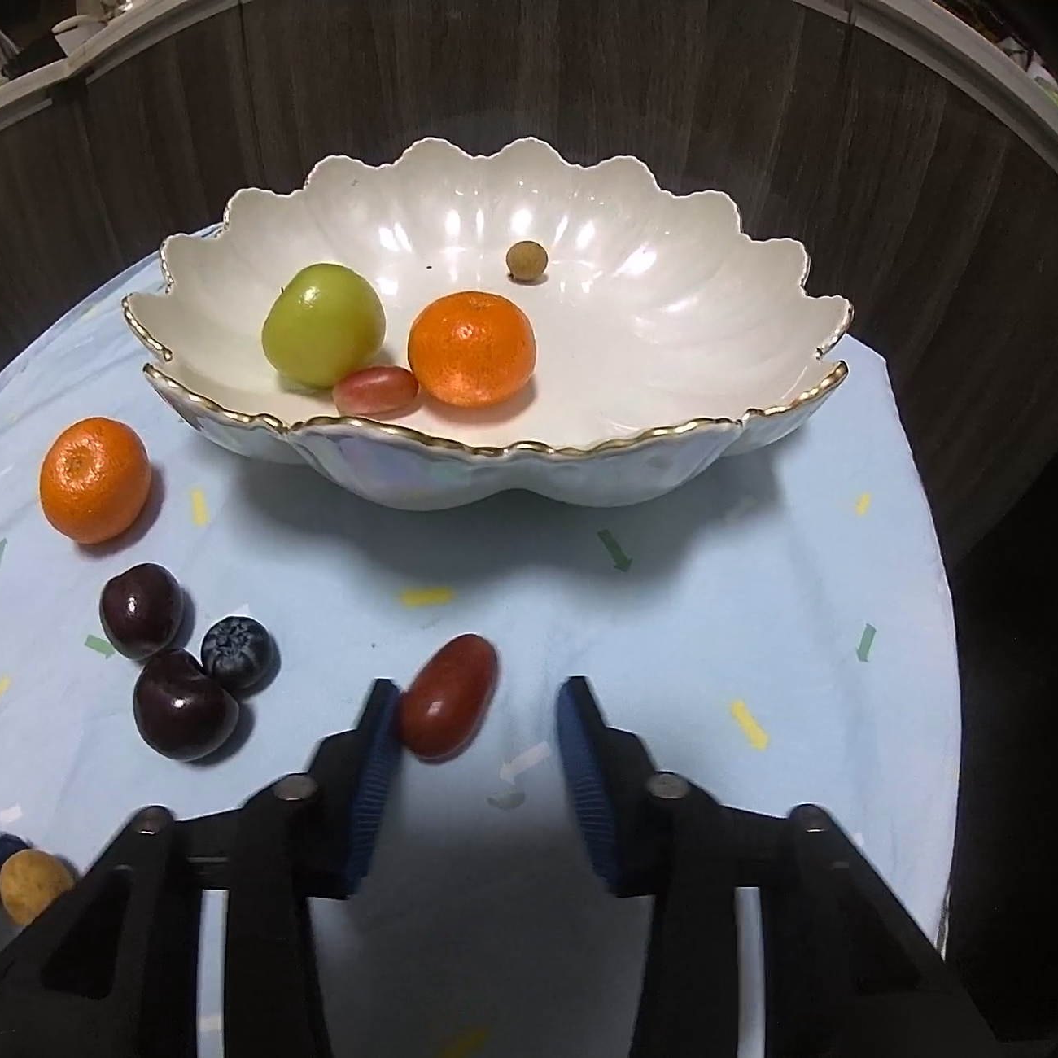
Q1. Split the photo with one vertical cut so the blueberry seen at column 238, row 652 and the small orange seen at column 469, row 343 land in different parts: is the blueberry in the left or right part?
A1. Left

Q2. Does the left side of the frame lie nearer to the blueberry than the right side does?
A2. Yes

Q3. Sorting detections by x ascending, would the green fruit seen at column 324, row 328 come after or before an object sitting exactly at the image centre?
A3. Before

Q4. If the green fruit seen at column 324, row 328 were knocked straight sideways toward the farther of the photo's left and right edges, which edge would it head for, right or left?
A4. Right

